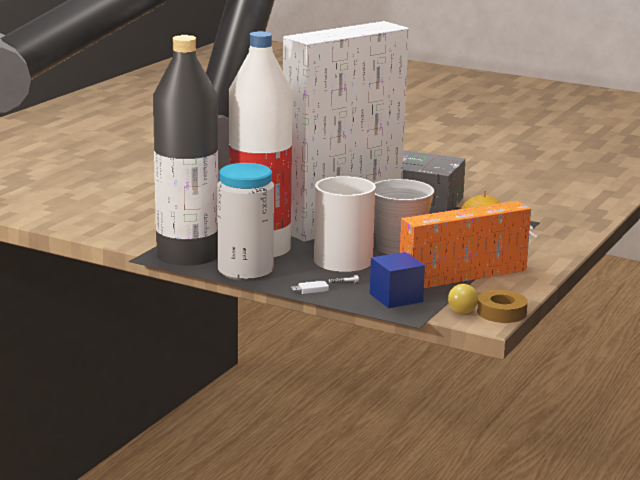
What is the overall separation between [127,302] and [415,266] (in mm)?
1418

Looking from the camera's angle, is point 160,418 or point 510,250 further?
point 160,418

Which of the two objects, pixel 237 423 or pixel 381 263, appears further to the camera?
pixel 237 423

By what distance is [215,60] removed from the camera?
6.863 ft

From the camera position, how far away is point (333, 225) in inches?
75.22

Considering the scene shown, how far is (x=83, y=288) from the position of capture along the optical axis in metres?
2.956

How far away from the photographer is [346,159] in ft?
6.690

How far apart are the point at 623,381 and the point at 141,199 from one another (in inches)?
70.32

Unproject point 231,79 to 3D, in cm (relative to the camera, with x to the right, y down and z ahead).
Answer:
(-13.2, -24.0, 208.9)

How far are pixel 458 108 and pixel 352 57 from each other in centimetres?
78.5

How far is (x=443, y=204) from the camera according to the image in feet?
7.030

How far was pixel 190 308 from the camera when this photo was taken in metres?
3.363

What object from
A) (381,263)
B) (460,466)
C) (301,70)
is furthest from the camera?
(460,466)

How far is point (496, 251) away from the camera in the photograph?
6.275ft

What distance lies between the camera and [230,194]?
184.8 cm

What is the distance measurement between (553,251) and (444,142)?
21.58 inches

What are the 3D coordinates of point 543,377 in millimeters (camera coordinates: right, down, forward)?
(574, 353, 3587)
